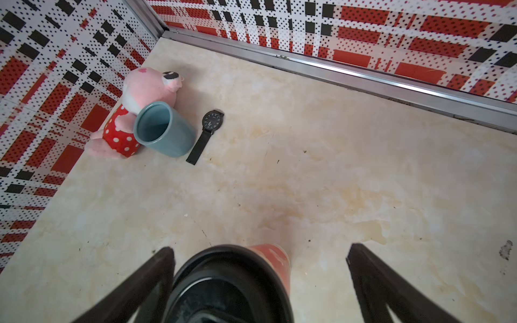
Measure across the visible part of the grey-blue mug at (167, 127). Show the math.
True size ≈ 7.1 cm
Edge pixels: (151, 148), (178, 113)
Apparent size = √((178 - 151)² + (148 - 113)²) = 44 px
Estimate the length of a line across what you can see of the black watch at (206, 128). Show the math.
True size ≈ 11.1 cm
Edge pixels: (186, 160), (218, 111)
Apparent size = √((218 - 186)² + (160 - 111)²) = 59 px
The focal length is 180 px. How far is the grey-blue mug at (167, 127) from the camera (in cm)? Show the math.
Distance from the camera = focal length × true size / apparent size = 180 × 7.1 / 44 = 29.0 cm
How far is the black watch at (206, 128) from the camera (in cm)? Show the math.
Distance from the camera = focal length × true size / apparent size = 180 × 11.1 / 59 = 33.9 cm
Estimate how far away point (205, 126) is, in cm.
35.7
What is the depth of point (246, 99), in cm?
36.6
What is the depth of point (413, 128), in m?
0.28
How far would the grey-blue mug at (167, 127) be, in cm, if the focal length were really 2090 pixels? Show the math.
Distance from the camera = focal length × true size / apparent size = 2090 × 7.1 / 44 = 337.2 cm
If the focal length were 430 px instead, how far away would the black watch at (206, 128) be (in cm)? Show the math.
Distance from the camera = focal length × true size / apparent size = 430 × 11.1 / 59 = 80.9 cm
